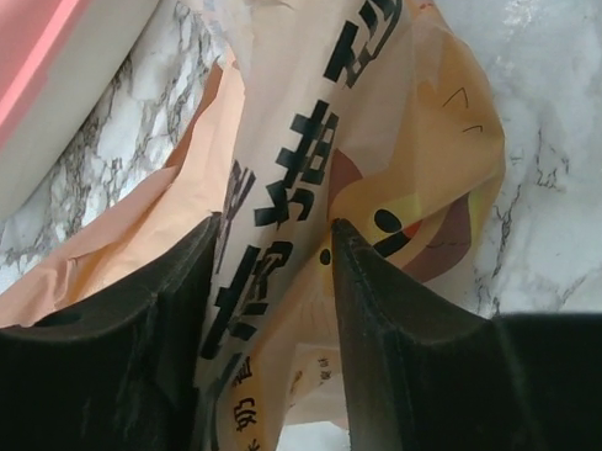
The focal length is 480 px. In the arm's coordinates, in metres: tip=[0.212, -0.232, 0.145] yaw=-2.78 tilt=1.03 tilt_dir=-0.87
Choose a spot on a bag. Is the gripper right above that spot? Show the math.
Bag: pixel (369, 115)
Where the gripper would land: (405, 217)
Error right in the image ≈ 0.033 m (measured in the arm's xy plane; from this camera angle, the point appears left of the landing spot)
Error up in the image ≈ 0.031 m
Image right, in the arm's axes = (cos(yaw), sin(yaw)) = (cos(-2.78), sin(-2.78)) = (-0.935, -0.354)
Image up, in the arm's axes = (-sin(yaw), cos(yaw)) = (0.354, -0.935)
Move = error right × image right + error up × image up = 0.033 × (-0.935, -0.354) + 0.031 × (0.354, -0.935) = (-0.020, -0.041) m
Goal = tip + move = (0.212, -0.232) + (-0.020, -0.041) = (0.192, -0.273) m
Distance to move = √((-0.020)² + (-0.041)²) = 0.046 m
Lined up (within 0.02 m)? 0.046 ≥ 0.02, so no
